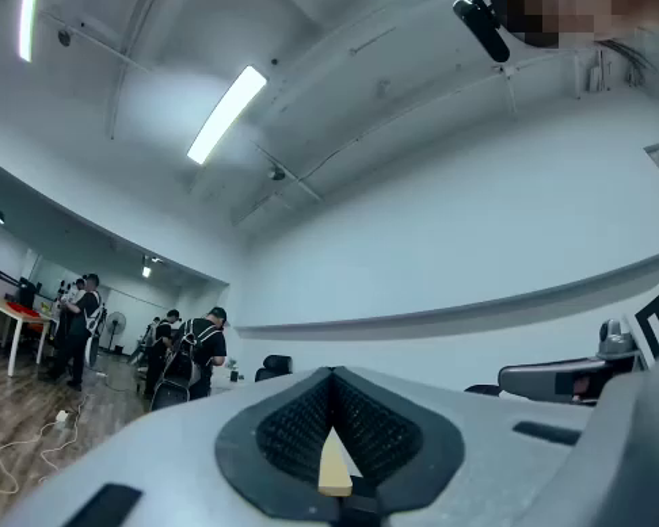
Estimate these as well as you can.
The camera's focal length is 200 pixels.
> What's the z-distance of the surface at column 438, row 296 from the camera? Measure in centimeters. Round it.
Roughly 125 cm.
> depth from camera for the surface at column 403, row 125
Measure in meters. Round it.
1.71 m from the camera.
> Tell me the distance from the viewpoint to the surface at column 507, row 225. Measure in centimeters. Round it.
111 cm, roughly.
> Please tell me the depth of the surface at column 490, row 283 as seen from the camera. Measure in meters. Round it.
Its depth is about 1.07 m.
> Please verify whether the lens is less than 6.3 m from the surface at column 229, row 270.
yes
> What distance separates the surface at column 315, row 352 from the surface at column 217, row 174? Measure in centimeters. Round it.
About 268 cm.
